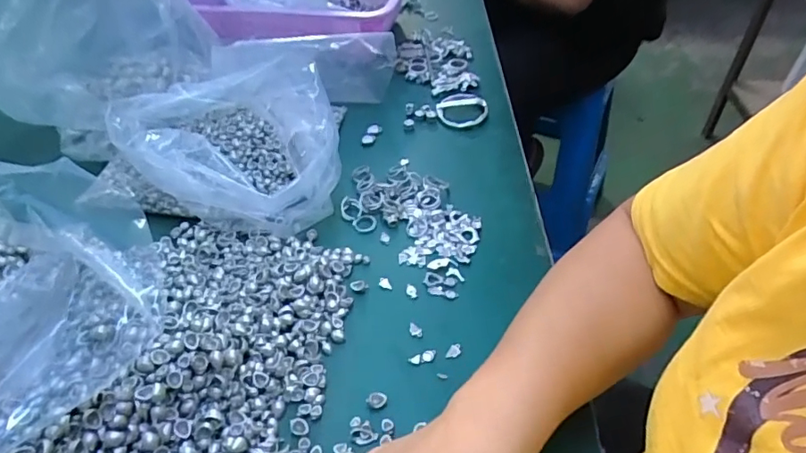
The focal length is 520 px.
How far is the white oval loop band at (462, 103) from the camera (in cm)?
60.8
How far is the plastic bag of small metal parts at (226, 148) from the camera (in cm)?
49.5
